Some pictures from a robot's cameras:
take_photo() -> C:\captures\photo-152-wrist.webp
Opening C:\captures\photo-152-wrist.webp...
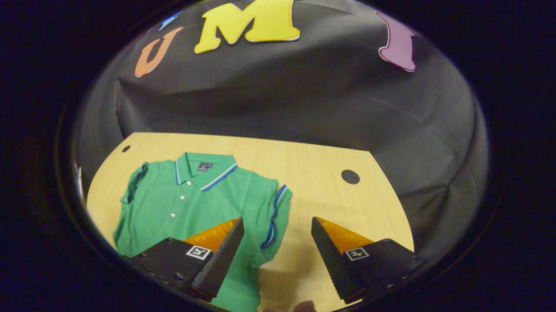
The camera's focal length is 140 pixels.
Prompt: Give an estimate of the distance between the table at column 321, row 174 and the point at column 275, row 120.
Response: The estimated distance from the point at column 275, row 120 to the table at column 321, row 174 is 22.2 cm.

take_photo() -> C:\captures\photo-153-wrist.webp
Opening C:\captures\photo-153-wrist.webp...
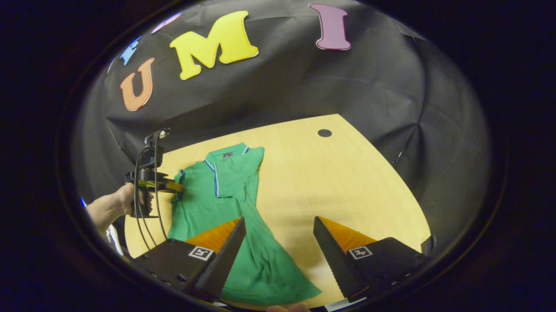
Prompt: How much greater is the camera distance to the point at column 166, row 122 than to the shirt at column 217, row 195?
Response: How much farther the point at column 166, row 122 is than the shirt at column 217, row 195 from the camera: 16.8 cm.

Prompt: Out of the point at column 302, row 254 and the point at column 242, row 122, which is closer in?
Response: Of the two, the point at column 302, row 254 and the point at column 242, row 122, the one nearest the camera is the point at column 302, row 254.

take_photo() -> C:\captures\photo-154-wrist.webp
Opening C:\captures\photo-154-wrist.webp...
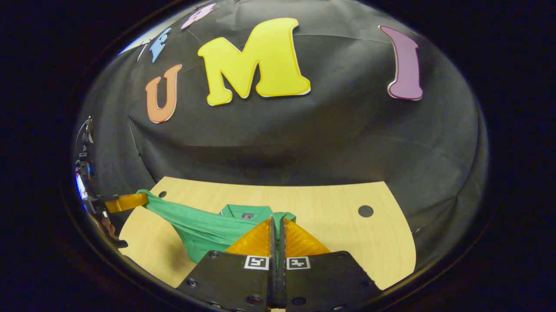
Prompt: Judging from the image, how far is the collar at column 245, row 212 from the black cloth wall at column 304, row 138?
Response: Going straight from the collar at column 245, row 212 to the black cloth wall at column 304, row 138 covers 31.5 cm.

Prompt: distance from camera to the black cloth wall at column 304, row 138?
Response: In camera coordinates, the black cloth wall at column 304, row 138 has a depth of 40.3 cm.

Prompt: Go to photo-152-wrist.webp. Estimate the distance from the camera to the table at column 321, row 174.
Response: The scene depth at the table at column 321, row 174 is 32.4 cm.

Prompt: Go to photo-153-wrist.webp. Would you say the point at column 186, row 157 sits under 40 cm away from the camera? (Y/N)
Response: N.

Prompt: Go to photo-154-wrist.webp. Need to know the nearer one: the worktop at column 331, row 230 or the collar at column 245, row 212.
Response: Looking at the worktop at column 331, row 230 and the collar at column 245, row 212, the camera sits closer to the worktop.

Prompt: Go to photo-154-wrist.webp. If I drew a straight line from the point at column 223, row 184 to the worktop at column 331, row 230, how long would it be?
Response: A string stretched from the point at column 223, row 184 to the worktop at column 331, row 230 would measure 44.5 cm.

